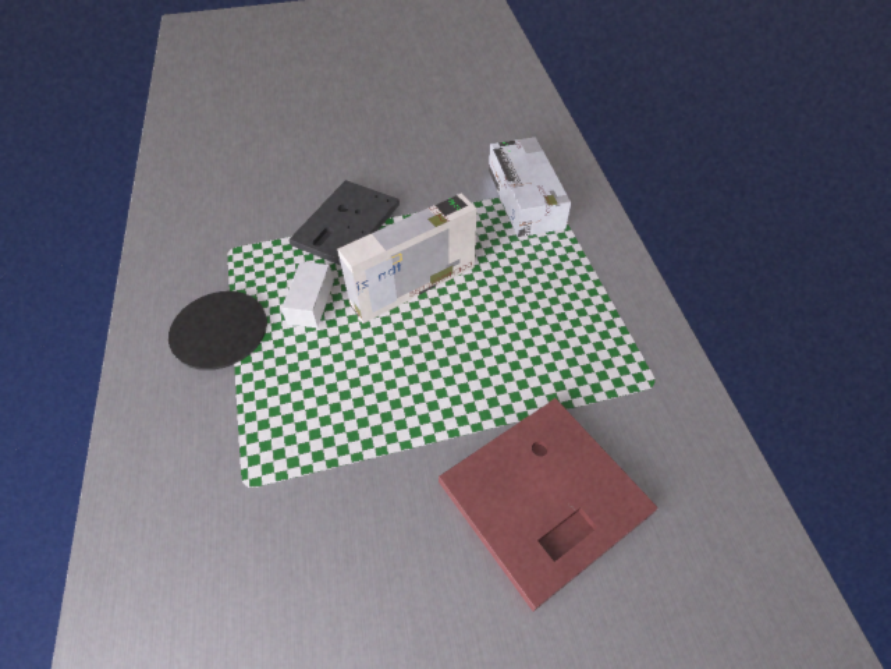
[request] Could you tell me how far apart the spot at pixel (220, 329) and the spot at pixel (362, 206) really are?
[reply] 0.21 m
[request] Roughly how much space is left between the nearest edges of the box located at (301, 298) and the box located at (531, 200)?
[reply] 0.21 m
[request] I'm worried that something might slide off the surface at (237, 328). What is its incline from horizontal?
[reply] 0 degrees
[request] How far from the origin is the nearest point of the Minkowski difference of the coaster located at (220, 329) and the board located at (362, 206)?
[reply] 0.08 m
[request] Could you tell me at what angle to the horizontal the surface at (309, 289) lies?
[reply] 0 degrees
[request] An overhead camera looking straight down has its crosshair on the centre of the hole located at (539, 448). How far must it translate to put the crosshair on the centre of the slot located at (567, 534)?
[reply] 0.07 m
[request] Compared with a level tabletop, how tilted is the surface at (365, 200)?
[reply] 0 degrees
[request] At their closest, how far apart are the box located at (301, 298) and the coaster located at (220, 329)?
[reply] 0.02 m
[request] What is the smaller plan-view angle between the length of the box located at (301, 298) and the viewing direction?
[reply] 9 degrees
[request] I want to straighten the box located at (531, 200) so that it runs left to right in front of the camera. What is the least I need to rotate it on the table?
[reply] 77 degrees
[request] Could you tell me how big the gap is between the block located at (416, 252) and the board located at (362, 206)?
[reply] 0.05 m
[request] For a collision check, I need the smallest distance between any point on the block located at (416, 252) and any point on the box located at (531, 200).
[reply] 0.07 m
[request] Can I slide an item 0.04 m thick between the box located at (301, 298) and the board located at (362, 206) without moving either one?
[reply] No
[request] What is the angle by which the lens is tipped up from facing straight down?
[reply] 36 degrees
